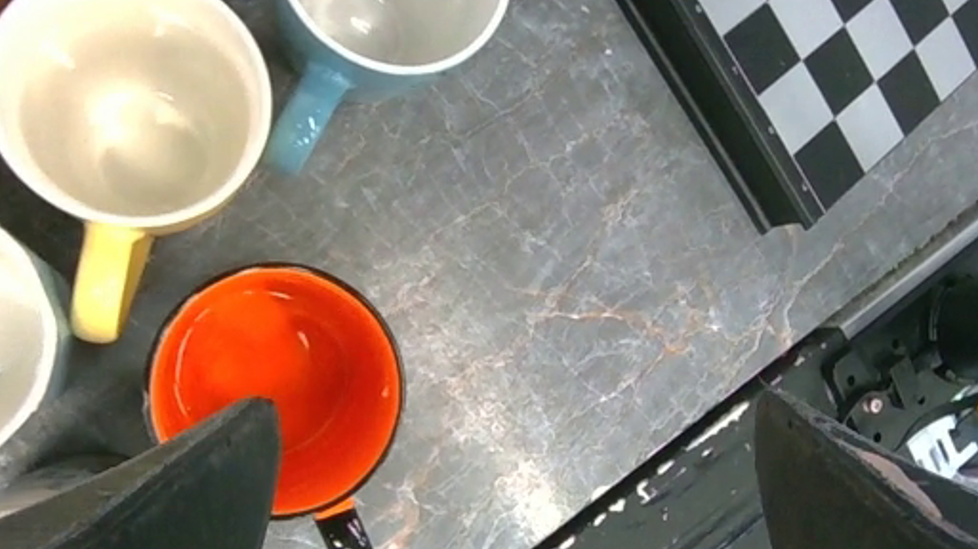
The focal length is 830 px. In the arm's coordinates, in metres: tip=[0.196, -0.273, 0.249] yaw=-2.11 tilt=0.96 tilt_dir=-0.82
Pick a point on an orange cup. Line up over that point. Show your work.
Orange cup: pixel (277, 336)
Going straight down, the gripper lands at: (341, 371)
Offset right in the image ≈ -0.023 m
Offset up in the image ≈ 0.014 m
Image right, in the arm's axes = (cos(yaw), sin(yaw)) = (cos(-2.11), sin(-2.11)) = (-0.513, -0.858)
Image up, in the arm's axes = (-sin(yaw), cos(yaw)) = (0.858, -0.513)
Move = offset right * image right + offset up * image up = -0.023 * (-0.513, -0.858) + 0.014 * (0.858, -0.513) = (0.024, 0.013) m
Target = tip + move = (0.196, -0.273) + (0.024, 0.013) = (0.220, -0.260) m
Distance to move = sqrt(0.024^2 + 0.013^2) = 0.027 m
Lined up before the move (within 0.02 m)? 0.027 >= 0.02, so no
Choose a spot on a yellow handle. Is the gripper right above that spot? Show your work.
Yellow handle: pixel (115, 254)
Going straight down, the gripper lands at: (341, 371)
Offset right in the image ≈ -0.077 m
Offset up in the image ≈ 0.040 m
Image right, in the arm's axes = (cos(yaw), sin(yaw)) = (cos(-2.11), sin(-2.11)) = (-0.513, -0.858)
Image up, in the arm's axes = (-sin(yaw), cos(yaw)) = (0.858, -0.513)
Move = offset right * image right + offset up * image up = -0.077 * (-0.513, -0.858) + 0.040 * (0.858, -0.513) = (0.074, 0.046) m
Target = tip + move = (0.196, -0.273) + (0.074, 0.046) = (0.270, -0.227) m
Distance to move = sqrt(0.074^2 + 0.046^2) = 0.087 m
Lined up (within 0.02 m)? 0.087 >= 0.02, so no
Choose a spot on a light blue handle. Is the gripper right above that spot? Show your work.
Light blue handle: pixel (323, 86)
Going straight down, the gripper lands at: (341, 371)
Offset right in the image ≈ -0.013 m
Offset up in the image ≈ 0.101 m
Image right, in the arm's axes = (cos(yaw), sin(yaw)) = (cos(-2.11), sin(-2.11)) = (-0.513, -0.858)
Image up, in the arm's axes = (-sin(yaw), cos(yaw)) = (0.858, -0.513)
Move = offset right * image right + offset up * image up = -0.013 * (-0.513, -0.858) + 0.101 * (0.858, -0.513) = (0.093, -0.041) m
Target = tip + move = (0.196, -0.273) + (0.093, -0.041) = (0.289, -0.314) m
Distance to move = sqrt(0.093^2 + (-0.041)^2) = 0.102 m
Lined up (within 0.02 m)? 0.102 >= 0.02, so no
